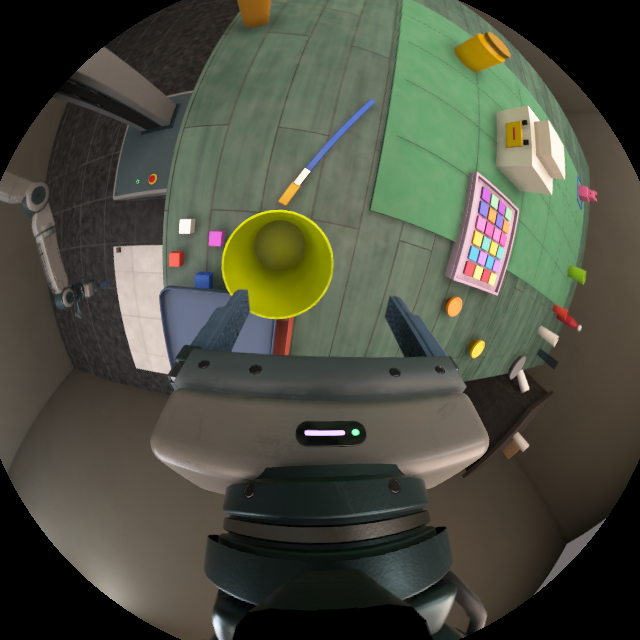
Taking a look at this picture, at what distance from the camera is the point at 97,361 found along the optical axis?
1.077 metres

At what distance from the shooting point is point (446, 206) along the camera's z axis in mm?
349

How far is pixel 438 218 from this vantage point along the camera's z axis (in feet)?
1.180

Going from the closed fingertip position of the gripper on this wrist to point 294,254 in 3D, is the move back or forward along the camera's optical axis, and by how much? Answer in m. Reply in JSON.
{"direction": "forward", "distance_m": 0.191}

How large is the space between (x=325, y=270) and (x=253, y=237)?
0.545 ft

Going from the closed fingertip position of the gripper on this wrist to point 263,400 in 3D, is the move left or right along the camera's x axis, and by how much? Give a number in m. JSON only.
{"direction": "left", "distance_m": 0.016}

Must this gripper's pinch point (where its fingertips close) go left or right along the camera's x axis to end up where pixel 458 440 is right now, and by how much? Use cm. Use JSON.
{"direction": "right", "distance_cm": 4.3}

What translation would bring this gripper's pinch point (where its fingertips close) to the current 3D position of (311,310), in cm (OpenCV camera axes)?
(-1.6, -0.6, 25.5)

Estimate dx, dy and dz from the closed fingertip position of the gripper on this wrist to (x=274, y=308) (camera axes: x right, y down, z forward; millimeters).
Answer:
(-48, 1, 59)

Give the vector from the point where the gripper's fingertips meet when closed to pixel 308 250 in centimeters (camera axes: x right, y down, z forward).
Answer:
(-1.7, -9.6, 15.6)

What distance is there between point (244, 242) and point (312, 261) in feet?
0.312

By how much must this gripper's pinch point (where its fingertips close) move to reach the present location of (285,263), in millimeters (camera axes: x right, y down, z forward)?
(-60, -86, 195)

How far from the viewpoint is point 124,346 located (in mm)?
1088

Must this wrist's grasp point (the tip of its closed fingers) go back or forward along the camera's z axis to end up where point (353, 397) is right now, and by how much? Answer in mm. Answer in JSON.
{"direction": "back", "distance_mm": 100}

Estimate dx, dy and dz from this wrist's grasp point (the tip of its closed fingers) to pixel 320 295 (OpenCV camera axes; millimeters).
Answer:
(1, -11, 40)

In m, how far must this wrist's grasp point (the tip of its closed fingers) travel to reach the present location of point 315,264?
0.112

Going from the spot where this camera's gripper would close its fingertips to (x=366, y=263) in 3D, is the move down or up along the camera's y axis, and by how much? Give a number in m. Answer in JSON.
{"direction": "up", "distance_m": 0.097}

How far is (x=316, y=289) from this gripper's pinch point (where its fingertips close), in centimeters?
6.0

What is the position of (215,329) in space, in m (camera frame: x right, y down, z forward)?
(-0.059, 0.005, 0.108)

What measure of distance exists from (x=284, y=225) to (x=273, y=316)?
0.199 meters
